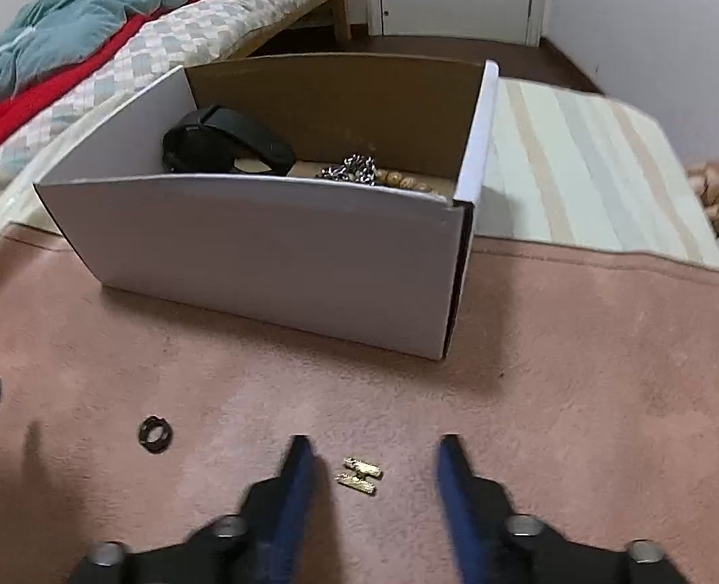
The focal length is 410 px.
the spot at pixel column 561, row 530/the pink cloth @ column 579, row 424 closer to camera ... spot at pixel column 561, row 530
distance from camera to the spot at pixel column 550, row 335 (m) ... 0.148
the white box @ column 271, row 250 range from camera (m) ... 0.126
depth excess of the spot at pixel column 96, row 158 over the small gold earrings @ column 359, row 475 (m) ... 0.044
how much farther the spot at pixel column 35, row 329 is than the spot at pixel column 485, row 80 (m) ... 0.029
